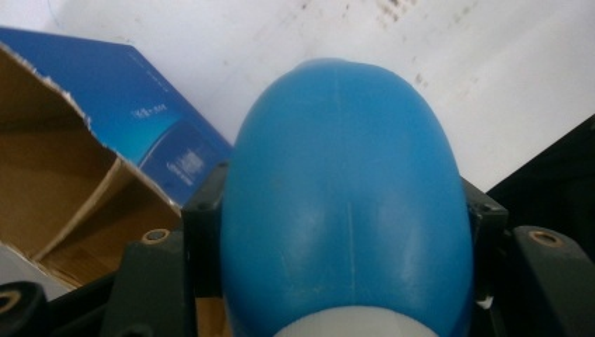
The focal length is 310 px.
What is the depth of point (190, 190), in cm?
20.8
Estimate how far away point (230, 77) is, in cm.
31.4
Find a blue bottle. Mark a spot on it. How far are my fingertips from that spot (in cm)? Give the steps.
Where the fingertips would meet: pixel (323, 188), depth ≈ 11.4 cm
Blue bottle: pixel (345, 232), depth ≈ 6.4 cm
Ahead = object depth - fingertip depth = 6.4 - 11.4 = -5.0 cm
Right of the fingertips ≈ 0.1 cm
Down from the fingertips ≈ 0.6 cm
Straight-line distance = sqrt(ahead^2 + right^2 + down^2) = sqrt((-5.0)^2 + 0.1^2 + 0.6^2) = 5.0 cm
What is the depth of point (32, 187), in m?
0.226
